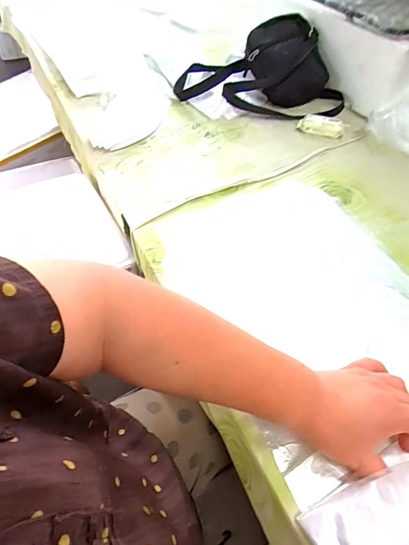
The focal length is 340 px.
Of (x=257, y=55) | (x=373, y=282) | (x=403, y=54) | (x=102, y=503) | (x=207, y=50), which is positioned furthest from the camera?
(x=207, y=50)

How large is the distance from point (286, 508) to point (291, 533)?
0.063 feet

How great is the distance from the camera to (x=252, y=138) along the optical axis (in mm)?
694

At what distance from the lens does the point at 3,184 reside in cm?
129.8

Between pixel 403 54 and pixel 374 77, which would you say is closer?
pixel 403 54

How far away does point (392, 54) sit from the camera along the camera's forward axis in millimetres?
620

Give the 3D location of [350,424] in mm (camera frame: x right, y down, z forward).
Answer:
(128, 134, 296)

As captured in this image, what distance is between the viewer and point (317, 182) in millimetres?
603

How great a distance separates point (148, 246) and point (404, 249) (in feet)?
1.29

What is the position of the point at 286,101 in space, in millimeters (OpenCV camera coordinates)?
(183, -383, 750)

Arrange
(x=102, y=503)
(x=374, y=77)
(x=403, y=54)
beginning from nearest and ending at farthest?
(x=102, y=503), (x=403, y=54), (x=374, y=77)

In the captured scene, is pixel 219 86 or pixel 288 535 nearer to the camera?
pixel 288 535

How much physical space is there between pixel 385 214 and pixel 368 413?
0.37 meters

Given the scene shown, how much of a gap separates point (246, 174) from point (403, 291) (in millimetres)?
327

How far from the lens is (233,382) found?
0.29 metres

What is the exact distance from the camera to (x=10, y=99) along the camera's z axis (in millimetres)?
1317

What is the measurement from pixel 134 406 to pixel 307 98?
0.73m

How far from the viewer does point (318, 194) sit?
22.91 inches

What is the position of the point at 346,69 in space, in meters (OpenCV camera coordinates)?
(0.301, -0.431, 0.710)

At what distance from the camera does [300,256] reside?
1.679 ft

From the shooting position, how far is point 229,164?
63.4cm

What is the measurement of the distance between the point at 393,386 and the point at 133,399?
0.33 meters

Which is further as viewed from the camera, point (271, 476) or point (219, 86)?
point (219, 86)
